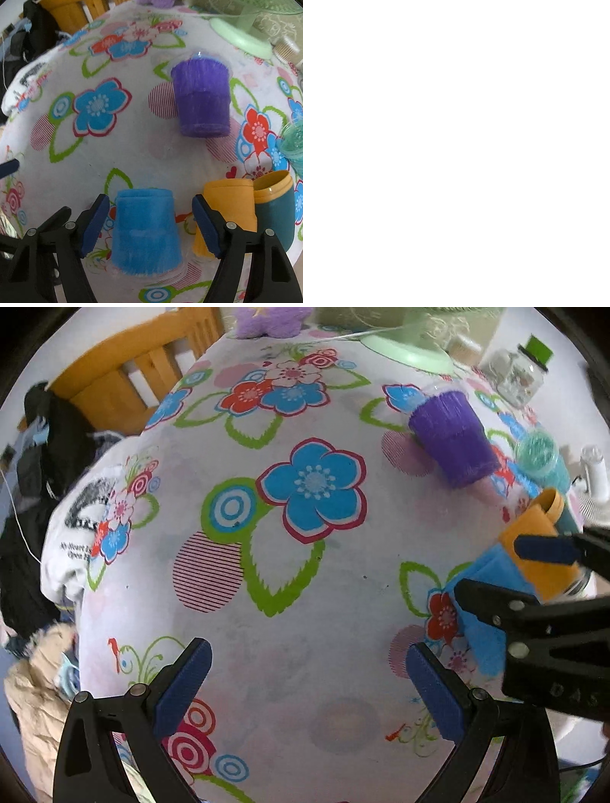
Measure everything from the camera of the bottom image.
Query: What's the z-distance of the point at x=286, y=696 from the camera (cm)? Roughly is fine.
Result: 14 centimetres.
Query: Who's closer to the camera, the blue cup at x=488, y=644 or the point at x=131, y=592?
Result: The blue cup at x=488, y=644.
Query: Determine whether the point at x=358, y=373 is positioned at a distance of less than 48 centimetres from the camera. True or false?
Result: True.
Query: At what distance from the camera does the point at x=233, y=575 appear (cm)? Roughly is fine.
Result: 16 centimetres.
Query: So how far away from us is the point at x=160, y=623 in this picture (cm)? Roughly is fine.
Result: 15 centimetres.
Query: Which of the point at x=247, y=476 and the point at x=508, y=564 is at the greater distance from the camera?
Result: The point at x=247, y=476.
